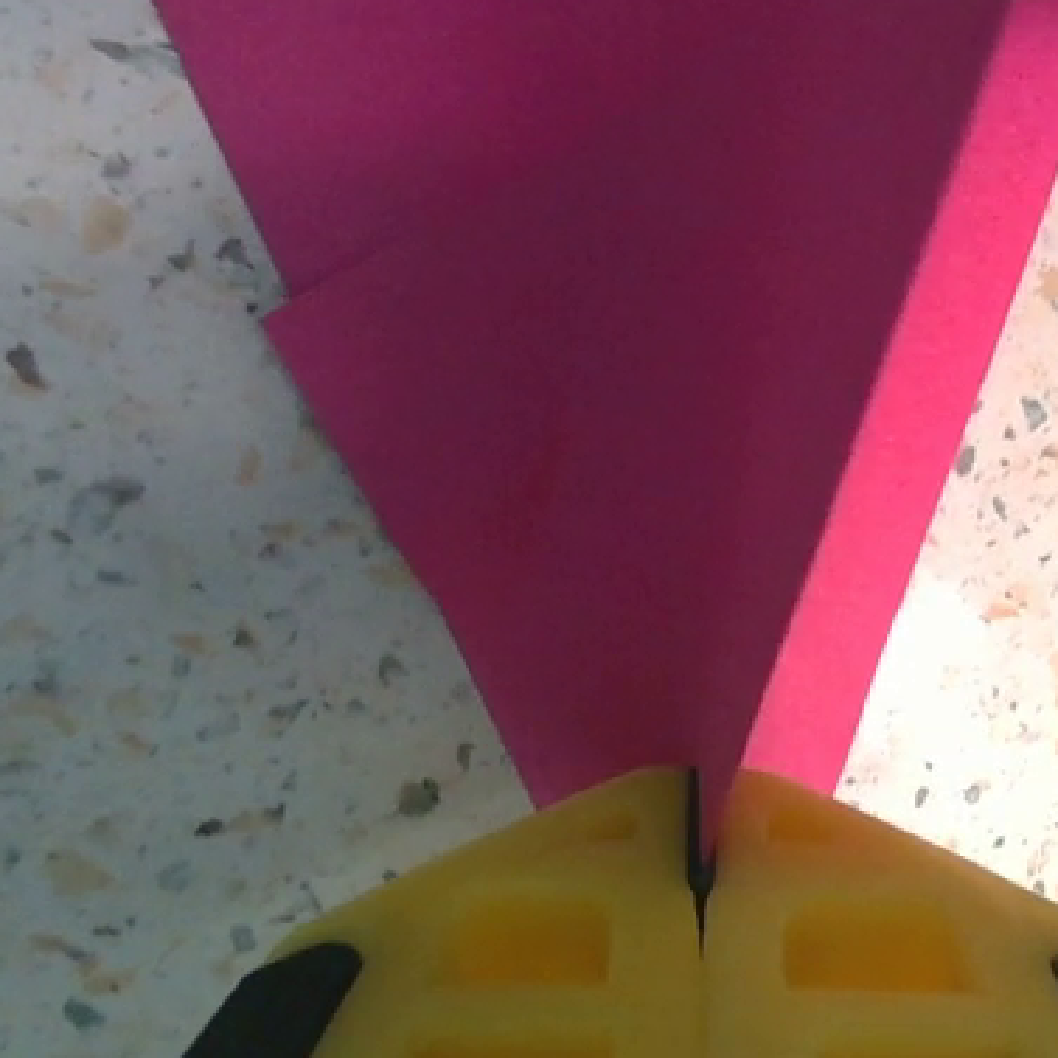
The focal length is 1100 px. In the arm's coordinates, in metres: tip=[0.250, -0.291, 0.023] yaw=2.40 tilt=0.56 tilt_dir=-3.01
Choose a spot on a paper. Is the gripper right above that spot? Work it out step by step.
Paper: pixel (593, 65)
Where the gripper would land: (669, 791)
Gap right in the picture ≈ -0.006 m
Gap up in the picture ≈ 0.067 m
Picture right, in the arm's axes = (cos(yaw), sin(yaw)) = (cos(2.40), sin(2.40)) = (-0.737, 0.675)
Picture up, in the arm's axes = (-sin(yaw), cos(yaw)) = (-0.675, -0.737)
Move = gap right * picture right + gap up * picture up = -0.006 * (-0.737, 0.675) + 0.067 * (-0.675, -0.737) = (-0.041, -0.053) m
New position = tip + move = (0.250, -0.291) + (-0.041, -0.053) = (0.209, -0.344) m
Length of the move = sqrt((-0.041)^2 + (-0.053)^2) = 0.067 m
Lined up (within 0.02 m)? 0.067 >= 0.02, so no
